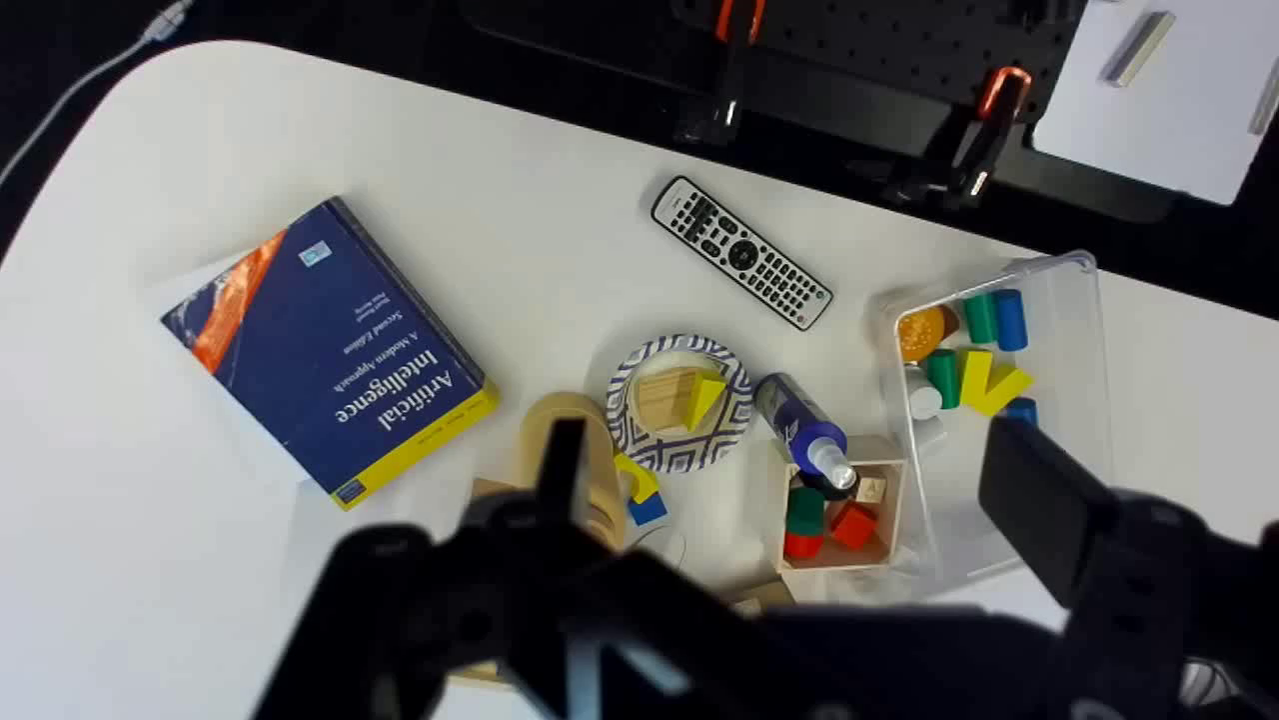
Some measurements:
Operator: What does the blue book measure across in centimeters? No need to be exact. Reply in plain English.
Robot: The real width of the blue book is roughly 24 cm.
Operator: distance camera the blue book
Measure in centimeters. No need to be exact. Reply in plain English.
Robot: The blue book appears at a camera distance of 67 cm.
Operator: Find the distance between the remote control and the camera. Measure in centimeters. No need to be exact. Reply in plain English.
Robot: The camera depth at the remote control is 72 cm.
